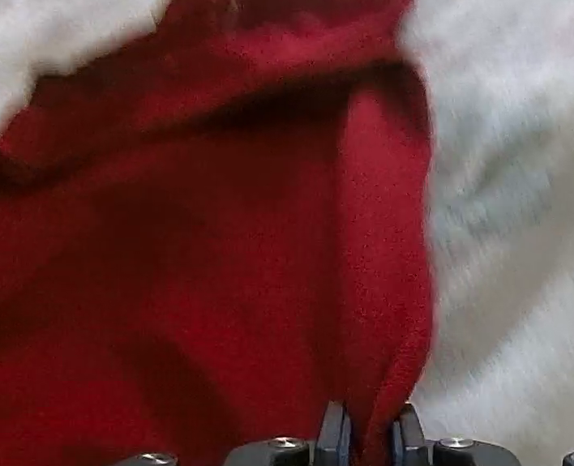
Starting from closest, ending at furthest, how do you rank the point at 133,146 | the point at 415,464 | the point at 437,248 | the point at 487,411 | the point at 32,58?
the point at 415,464 → the point at 487,411 → the point at 437,248 → the point at 133,146 → the point at 32,58

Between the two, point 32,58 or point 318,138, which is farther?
point 32,58

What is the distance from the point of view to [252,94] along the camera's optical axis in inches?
16.55

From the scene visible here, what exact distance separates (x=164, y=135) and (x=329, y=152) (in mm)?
131

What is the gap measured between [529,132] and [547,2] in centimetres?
20.2

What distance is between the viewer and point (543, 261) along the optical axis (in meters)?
0.27

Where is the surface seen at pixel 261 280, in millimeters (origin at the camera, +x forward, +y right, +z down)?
(297, -13, 23)

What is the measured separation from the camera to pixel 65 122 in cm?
47.3

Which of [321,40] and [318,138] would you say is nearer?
[318,138]

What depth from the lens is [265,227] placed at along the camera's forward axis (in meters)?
0.32

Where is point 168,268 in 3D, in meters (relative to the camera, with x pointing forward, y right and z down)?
(0.320, -0.065, 0.019)

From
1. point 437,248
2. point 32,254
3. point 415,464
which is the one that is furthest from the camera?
point 32,254

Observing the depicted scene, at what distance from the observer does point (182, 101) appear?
435 millimetres

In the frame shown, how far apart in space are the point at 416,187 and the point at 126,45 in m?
0.35

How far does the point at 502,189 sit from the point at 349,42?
0.625 feet

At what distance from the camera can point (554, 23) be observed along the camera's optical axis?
0.42m

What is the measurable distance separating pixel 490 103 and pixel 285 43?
174 mm

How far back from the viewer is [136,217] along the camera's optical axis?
1.180 ft

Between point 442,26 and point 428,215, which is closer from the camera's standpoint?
point 428,215

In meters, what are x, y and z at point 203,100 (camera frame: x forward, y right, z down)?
(0.430, -0.063, -0.097)

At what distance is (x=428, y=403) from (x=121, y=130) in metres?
0.31

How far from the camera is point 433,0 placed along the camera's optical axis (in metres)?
0.50

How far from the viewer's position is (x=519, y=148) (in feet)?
1.06
